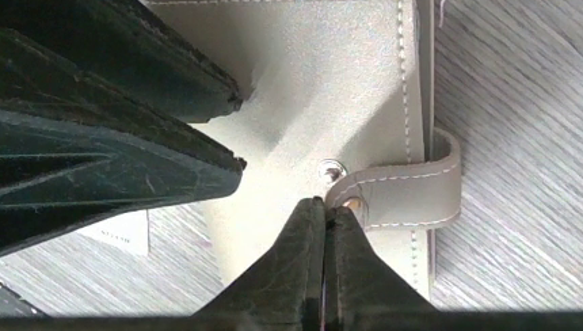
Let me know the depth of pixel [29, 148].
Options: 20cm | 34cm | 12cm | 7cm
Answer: 12cm
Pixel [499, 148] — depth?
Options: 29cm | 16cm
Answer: 16cm
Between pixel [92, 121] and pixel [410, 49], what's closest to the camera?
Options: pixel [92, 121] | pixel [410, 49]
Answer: pixel [92, 121]
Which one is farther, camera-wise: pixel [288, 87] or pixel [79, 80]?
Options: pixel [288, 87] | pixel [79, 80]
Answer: pixel [288, 87]
